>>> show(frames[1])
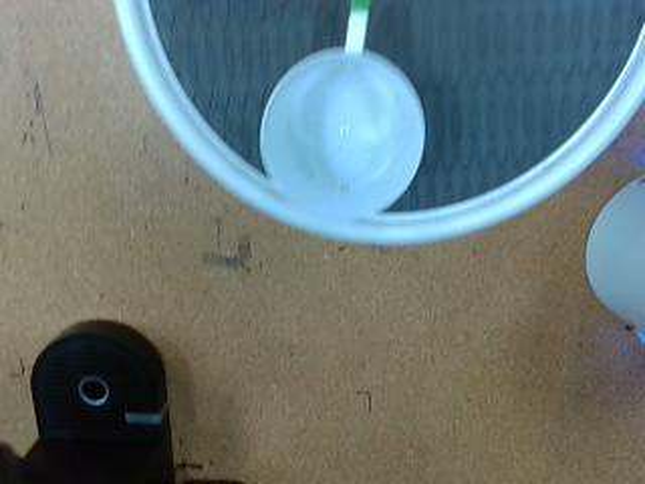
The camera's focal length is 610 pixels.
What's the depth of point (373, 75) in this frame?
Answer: It's roughly 11.2 inches from the lens.
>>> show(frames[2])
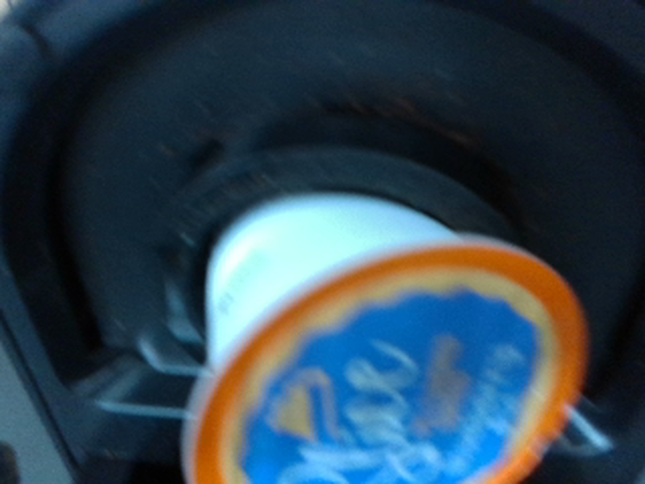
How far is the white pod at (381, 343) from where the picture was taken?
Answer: The camera is 2.7 inches from the white pod at (381, 343).
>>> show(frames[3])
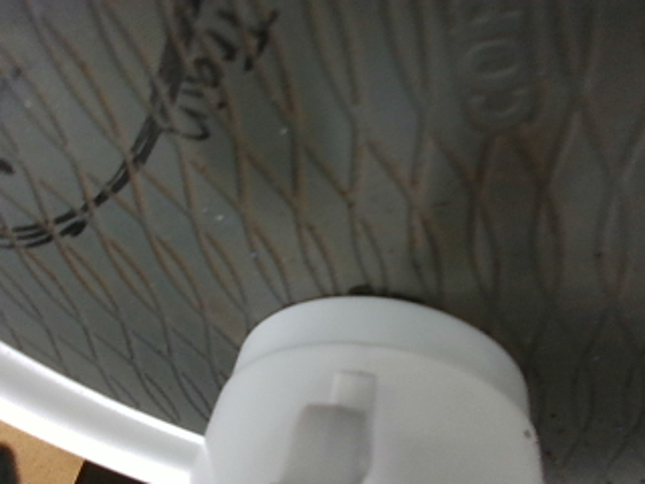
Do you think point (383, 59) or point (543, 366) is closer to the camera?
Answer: Point (383, 59) is closer to the camera.
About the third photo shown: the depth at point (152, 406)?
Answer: 6.3 inches or so.
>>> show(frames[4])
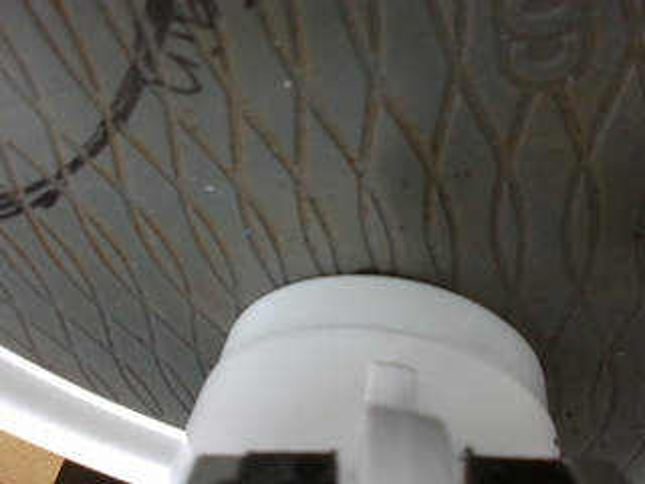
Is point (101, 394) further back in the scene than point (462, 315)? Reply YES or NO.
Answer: YES
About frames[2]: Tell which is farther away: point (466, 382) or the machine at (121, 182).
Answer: The machine at (121, 182), I'd say.
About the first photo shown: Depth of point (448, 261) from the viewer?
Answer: Its depth is about 22.0 inches.
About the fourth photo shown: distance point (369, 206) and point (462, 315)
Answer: It comes to 1.0 inches.
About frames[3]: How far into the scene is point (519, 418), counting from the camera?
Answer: 4.5 inches.
